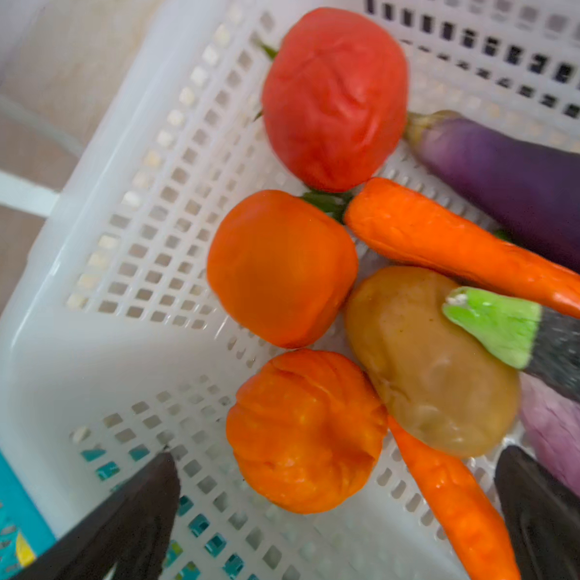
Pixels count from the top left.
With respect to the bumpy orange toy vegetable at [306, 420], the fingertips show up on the right side of the frame.
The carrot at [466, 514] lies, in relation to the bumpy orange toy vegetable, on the right side of it in the image.
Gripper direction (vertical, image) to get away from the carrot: up.
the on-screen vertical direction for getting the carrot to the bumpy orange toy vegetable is up
